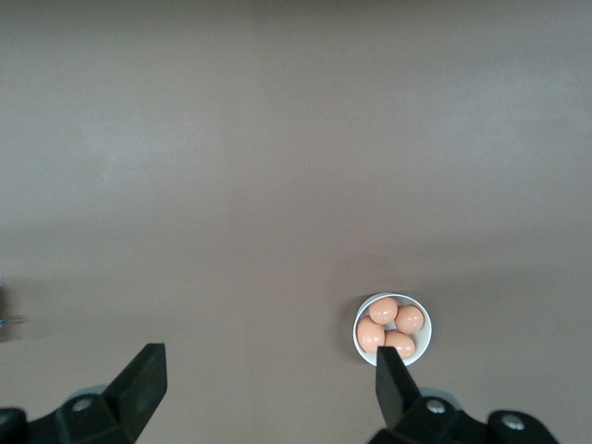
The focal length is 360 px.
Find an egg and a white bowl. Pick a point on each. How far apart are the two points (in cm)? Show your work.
Egg: at (371, 333), depth ≈ 54.0 cm
White bowl: at (422, 337), depth ≈ 55.4 cm
Difference across the image ≈ 8.3 cm
Depth difference = 55.4 - 54.0 = 1.4 cm
Total distance = √(difference across the image² + depth difference²) = √(8.3² + 1.4²) = 8.4 cm
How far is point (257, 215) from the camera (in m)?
0.56
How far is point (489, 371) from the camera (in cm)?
59.9
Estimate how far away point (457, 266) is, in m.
0.58
